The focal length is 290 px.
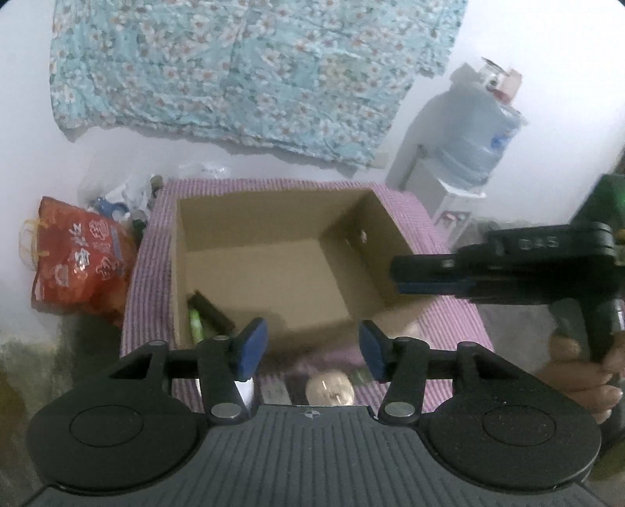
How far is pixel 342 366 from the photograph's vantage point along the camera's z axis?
1.185 feet

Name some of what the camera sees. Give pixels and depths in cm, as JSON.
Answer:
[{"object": "black cylinder", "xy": [213, 314], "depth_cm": 34.8}, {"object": "open cardboard box", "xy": [374, 233], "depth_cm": 44.9}, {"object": "small green-and-white tube", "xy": [195, 325], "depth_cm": 33.4}, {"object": "purple checked cloth", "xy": [453, 312], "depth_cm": 45.8}, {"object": "floral cloth", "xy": [250, 70], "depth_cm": 72.6}, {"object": "red printed bag", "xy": [78, 261], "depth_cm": 55.1}]

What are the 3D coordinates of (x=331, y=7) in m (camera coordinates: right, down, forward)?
(0.047, -0.719, 0.616)

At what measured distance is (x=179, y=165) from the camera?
0.934 meters

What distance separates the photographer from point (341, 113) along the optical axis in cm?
91.0

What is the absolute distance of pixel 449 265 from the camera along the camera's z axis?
13.4 cm

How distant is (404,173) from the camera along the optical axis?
118.6 cm

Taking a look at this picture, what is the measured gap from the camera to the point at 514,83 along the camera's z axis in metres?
0.749

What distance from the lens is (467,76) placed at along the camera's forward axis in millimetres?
840

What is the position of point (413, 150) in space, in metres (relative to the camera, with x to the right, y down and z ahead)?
(0.403, -0.438, 1.101)

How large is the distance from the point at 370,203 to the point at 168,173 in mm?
824

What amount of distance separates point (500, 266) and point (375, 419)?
9.3 cm

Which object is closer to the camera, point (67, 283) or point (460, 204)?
point (67, 283)

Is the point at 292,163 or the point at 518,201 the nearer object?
the point at 292,163

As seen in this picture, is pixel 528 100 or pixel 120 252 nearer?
pixel 120 252

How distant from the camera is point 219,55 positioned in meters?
0.666

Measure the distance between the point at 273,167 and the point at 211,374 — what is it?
1.040 meters

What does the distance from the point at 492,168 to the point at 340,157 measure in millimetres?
588
